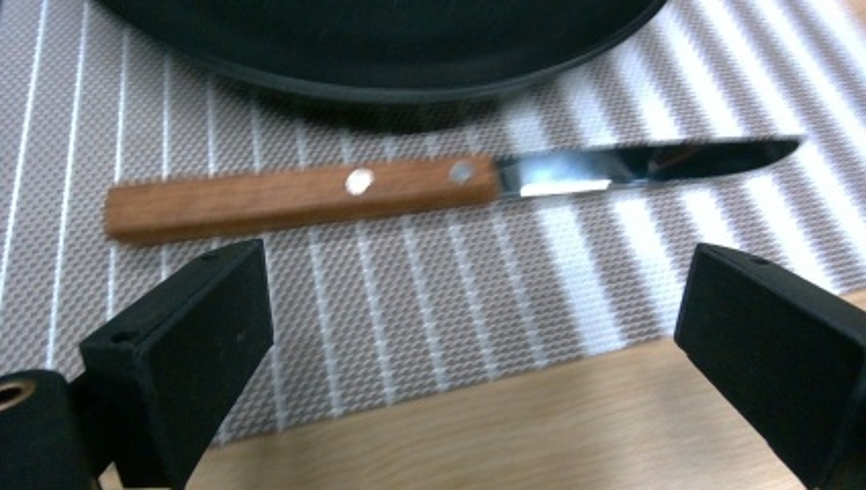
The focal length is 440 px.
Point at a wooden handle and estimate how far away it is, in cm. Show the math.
Location: (182, 209)
Edges: (104, 218), (496, 179)
Size in pixels = √((496 − 104)² + (218 − 179)²) = 394 px
Actual size ≈ 9.8 cm
Distance = focal length × actual size / size in pixels = 440 × 9.8 / 394 = 10.9 cm
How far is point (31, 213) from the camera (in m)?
0.117
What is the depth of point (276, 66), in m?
0.115
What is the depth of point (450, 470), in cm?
10.0
